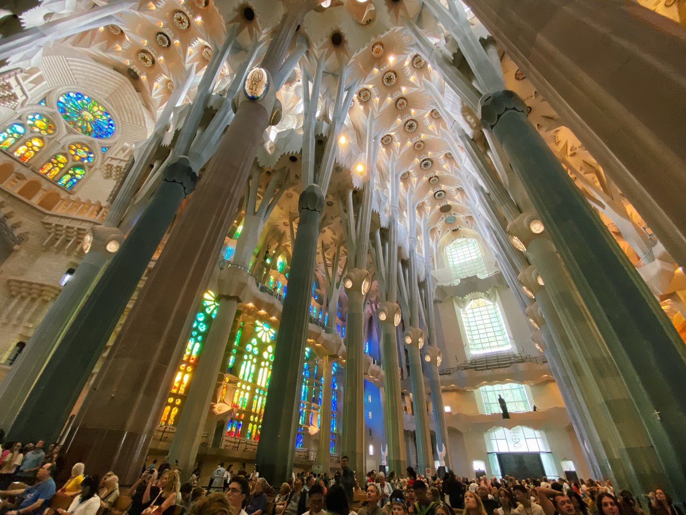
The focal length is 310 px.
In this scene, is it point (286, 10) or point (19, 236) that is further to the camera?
point (19, 236)

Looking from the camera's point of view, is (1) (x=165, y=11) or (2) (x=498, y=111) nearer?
(2) (x=498, y=111)

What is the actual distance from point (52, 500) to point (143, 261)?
411 centimetres

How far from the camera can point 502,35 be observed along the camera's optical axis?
290 centimetres

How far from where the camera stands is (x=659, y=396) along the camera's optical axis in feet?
10.9

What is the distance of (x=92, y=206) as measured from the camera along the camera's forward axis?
16423 millimetres

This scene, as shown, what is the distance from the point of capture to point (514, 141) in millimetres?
6253

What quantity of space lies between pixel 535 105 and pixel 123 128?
2186cm

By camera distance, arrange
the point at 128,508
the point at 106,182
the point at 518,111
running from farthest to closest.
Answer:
the point at 106,182
the point at 518,111
the point at 128,508

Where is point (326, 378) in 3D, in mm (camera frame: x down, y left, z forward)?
(5792, 788, 15013)

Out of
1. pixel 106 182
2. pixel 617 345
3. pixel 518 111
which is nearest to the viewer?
pixel 617 345

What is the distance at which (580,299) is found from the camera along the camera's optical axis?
7185 mm

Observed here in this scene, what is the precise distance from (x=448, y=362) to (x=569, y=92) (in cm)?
2228

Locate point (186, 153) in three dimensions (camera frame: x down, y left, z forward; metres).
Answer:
(-2.91, 4.39, 8.73)

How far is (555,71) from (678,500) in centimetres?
500

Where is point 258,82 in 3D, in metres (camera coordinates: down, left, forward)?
(-3.63, 1.77, 6.51)

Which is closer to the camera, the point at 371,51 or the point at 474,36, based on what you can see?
the point at 474,36

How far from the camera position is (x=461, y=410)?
20.2 m

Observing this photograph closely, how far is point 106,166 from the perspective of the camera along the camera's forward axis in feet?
58.2

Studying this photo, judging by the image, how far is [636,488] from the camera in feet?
16.0

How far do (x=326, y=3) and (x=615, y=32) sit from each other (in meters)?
14.0

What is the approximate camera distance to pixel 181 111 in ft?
38.0

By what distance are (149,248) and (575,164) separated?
657 inches
